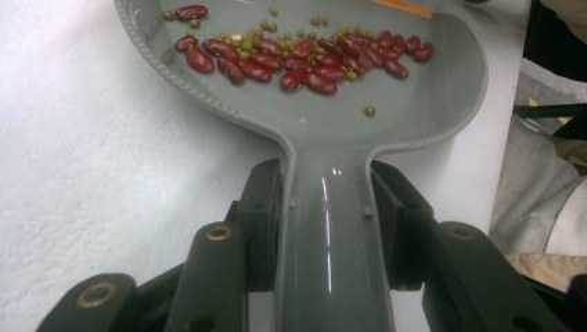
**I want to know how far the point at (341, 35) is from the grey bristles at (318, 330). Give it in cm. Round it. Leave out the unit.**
Grey bristles not visible

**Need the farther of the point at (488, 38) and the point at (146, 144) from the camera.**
point at (488, 38)

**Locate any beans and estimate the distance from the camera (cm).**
(305, 58), 16 centimeters

